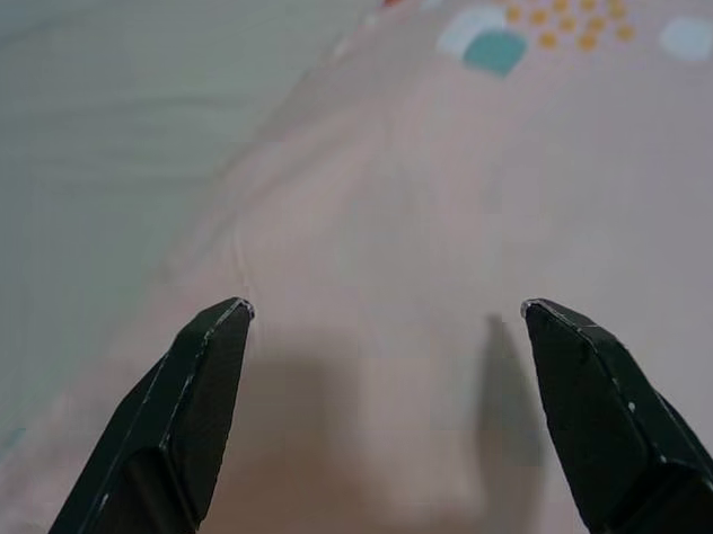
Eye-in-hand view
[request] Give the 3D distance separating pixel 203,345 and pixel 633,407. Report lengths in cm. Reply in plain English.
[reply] I'd say 7.3 cm.
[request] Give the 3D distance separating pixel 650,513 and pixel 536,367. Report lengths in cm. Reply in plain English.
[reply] I'd say 4.0 cm.
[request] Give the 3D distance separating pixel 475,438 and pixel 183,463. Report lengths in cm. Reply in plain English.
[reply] I'd say 8.0 cm.
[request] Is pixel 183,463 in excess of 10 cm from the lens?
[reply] No.
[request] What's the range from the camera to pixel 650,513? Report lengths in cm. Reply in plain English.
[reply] It's roughly 6.9 cm from the lens.
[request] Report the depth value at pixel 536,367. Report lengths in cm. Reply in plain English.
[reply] The camera is 10.6 cm from pixel 536,367.
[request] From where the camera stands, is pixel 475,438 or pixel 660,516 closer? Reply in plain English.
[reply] I'd say pixel 660,516.
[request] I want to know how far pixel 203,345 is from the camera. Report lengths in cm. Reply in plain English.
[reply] That's 8.3 cm.
